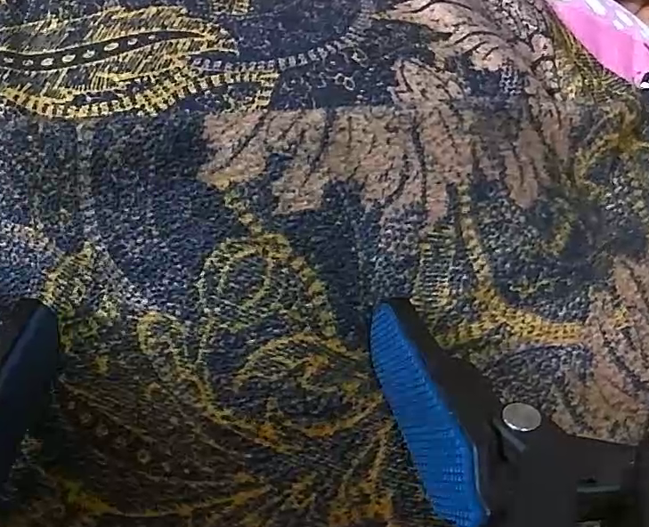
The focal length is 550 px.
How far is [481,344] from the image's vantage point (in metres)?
0.11

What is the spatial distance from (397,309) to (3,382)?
0.07 metres

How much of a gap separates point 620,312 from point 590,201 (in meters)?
0.03

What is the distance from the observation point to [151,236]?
0.10 meters

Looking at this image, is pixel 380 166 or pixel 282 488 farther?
pixel 380 166

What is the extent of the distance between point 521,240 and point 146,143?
0.09m

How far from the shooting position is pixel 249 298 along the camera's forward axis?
10.5 centimetres

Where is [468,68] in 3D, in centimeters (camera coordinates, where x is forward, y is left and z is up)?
(13.6, -4.0, 5.0)

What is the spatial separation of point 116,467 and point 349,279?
0.06 meters

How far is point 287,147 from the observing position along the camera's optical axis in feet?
0.38

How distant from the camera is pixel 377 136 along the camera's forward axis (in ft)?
0.40

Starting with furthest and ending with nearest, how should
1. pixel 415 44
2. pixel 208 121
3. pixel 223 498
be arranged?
pixel 415 44
pixel 208 121
pixel 223 498

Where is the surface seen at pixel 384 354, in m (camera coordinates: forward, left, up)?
(0.105, -0.012, -0.018)

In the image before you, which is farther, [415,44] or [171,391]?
[415,44]

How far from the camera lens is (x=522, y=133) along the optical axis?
132mm

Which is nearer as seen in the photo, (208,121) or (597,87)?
(208,121)

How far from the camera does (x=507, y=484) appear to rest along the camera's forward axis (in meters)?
0.07

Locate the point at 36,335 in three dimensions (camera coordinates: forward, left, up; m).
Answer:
(0.087, 0.050, -0.014)

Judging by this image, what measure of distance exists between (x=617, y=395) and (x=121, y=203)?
11.5 cm

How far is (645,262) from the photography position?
0.402 feet

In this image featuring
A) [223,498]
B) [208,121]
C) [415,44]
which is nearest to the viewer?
[223,498]

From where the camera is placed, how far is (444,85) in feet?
0.43

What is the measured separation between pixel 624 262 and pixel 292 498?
0.09 metres
